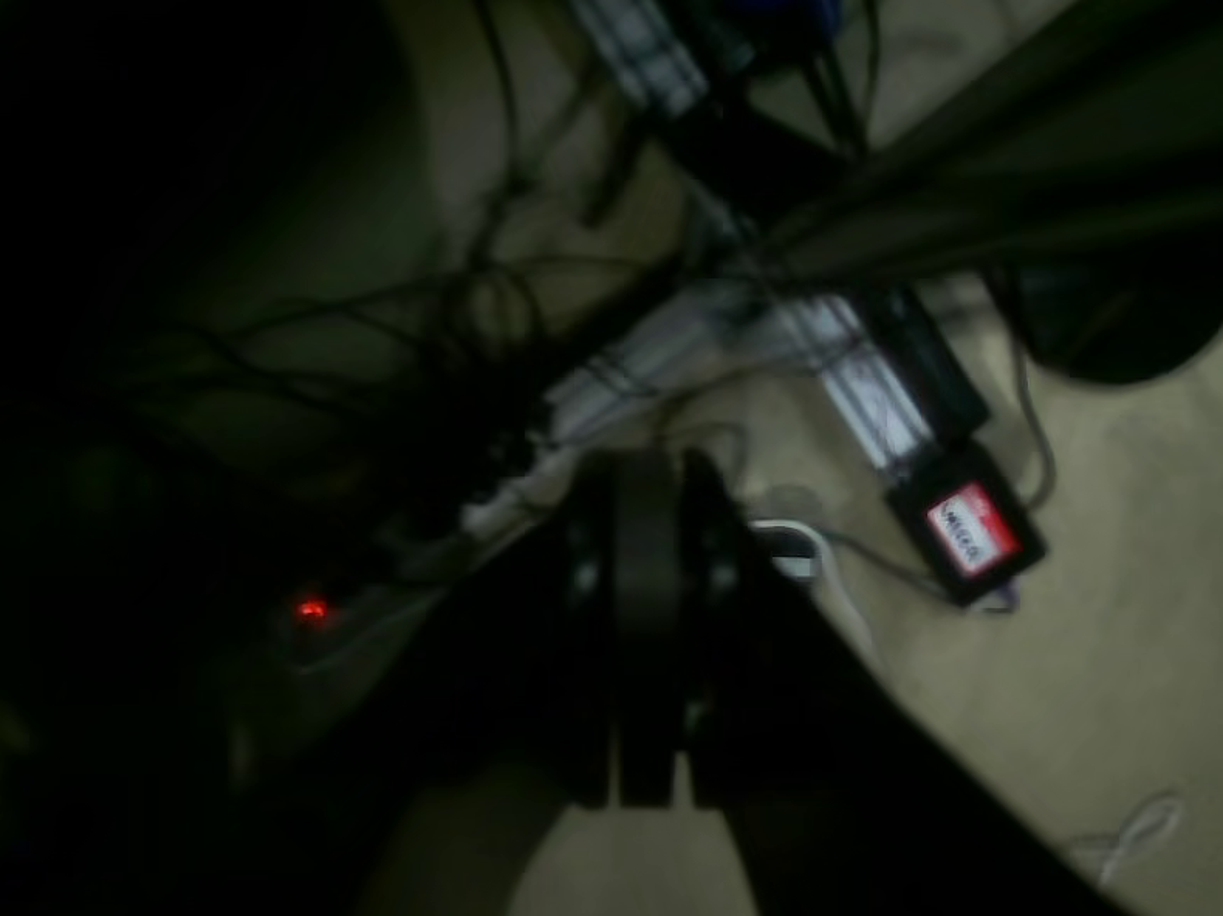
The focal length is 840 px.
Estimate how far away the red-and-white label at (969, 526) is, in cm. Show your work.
True size: about 7.2 cm
Endpoints: (950, 497), (995, 564)
Apparent size = sqrt((995 - 950)^2 + (564 - 497)^2) = 81 px
Distance from the camera = focal length * true size / apparent size = 840 * 7.2 / 81 = 74.7 cm
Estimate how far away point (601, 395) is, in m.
0.760
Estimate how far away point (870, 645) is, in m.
0.860
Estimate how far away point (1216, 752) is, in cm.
89.3
